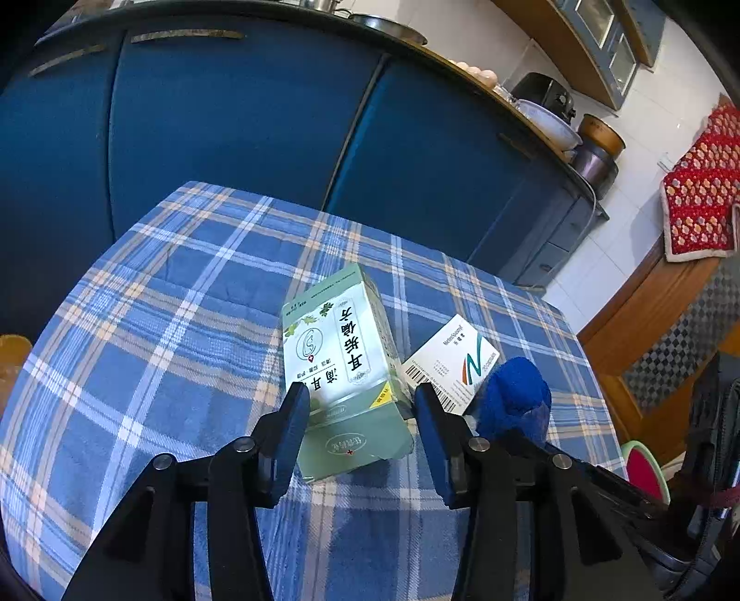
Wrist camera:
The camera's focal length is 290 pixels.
When you look at this picture and think about how far things are from the camera, which would you say is nearer, the crumpled blue cloth located at (514, 398) or the flat white box located at (453, 365)? Answer: The crumpled blue cloth.
Estimate the distance between the camera and the green medicine box located at (342, 365). Use millimetres. Answer: 129 millimeters.
How far is point (279, 525) from where the picture was taken (millimetres)? Answer: 101 millimeters.
Is point (142, 187) at less than 200 millimeters from the camera? Yes or no? Answer: No.
the depth at the blue checked tablecloth located at (185, 324) (millimetres)? Answer: 154 millimeters.
